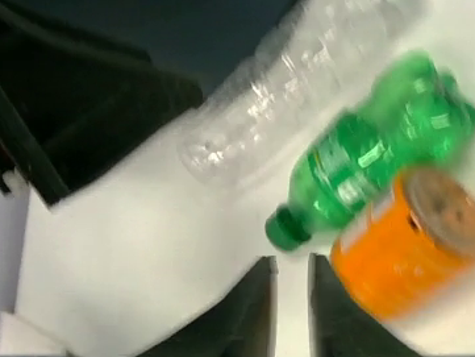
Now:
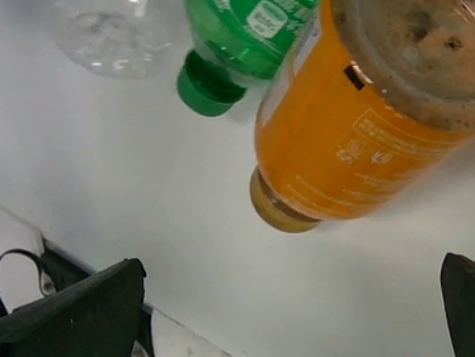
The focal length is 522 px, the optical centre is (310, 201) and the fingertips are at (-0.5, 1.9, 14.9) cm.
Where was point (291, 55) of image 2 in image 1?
[367, 212]
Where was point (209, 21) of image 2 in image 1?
[310, 188]
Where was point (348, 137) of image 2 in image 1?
[402, 258]
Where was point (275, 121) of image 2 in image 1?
[354, 248]
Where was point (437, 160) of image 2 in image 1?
[449, 277]
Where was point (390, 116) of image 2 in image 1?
[429, 247]
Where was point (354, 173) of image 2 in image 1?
[401, 281]
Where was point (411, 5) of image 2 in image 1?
[435, 194]
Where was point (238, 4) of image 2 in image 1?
[333, 180]
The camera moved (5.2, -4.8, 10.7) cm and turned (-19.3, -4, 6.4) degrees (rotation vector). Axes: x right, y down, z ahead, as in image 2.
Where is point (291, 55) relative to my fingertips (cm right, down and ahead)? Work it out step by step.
Match in image 1: (367, 212)
Lens distortion: small
Corrected for the turn = (367, 212) rotated by (19.3, 4, -6.4) degrees = (399, 21)
Parallax in x = 399 − 291 = 108 px
Pixels from centre = 399 − 310 = 89 px
Depth = (focal length × move right − pixels from centre × move ahead) ÷ parallax = (522 × 5.2 − 89 × 10.7) ÷ 108 = (2714.4 − 952.3) ÷ 108 = 1762.1 ÷ 108 = 16.3 cm
Right of the camera = (x − centre x) × depth ÷ focal length = (291 − 310) × 16.3 ÷ 522 = -0.6 cm
Down from the camera = (y − centre y) × depth ÷ focal length = (55 − 201) × 16.3 ÷ 522 = -4.6 cm
Offset = (right, down, depth) − fingertips = (-0.6, -4.6, 16.3) − (-0.5, 1.9, 14.9) = (-0.1, -6.5, 1.4) cm
Would closing now pinch that exact spot? no
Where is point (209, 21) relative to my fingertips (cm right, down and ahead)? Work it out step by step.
Match in image 1: (310, 188)
Lens distortion: small
Corrected for the turn = (310, 188) rotated by (19.3, 4, -6.4) degrees = (336, 1)
Parallax in x = 336 − 209 = 127 px
Pixels from centre = 336 − 310 = 26 px
Depth = (focal length × move right − pixels from centre × move ahead) ÷ parallax = (522 × 5.2 − 26 × 10.7) ÷ 127 = (2714.4 − 278.2) ÷ 127 = 2436.2 ÷ 127 = 19.2 cm
Right of the camera = (x − centre x) × depth ÷ focal length = (209 − 310) × 19.2 ÷ 522 = -3.7 cm
Down from the camera = (y − centre y) × depth ÷ focal length = (21 − 201) × 19.2 ÷ 522 = -6.6 cm
Offset = (right, down, depth) − fingertips = (-3.7, -6.6, 19.2) − (-0.5, 1.9, 14.9) = (-3.2, -8.5, 4.3) cm
Would closing now pinch that exact spot? no
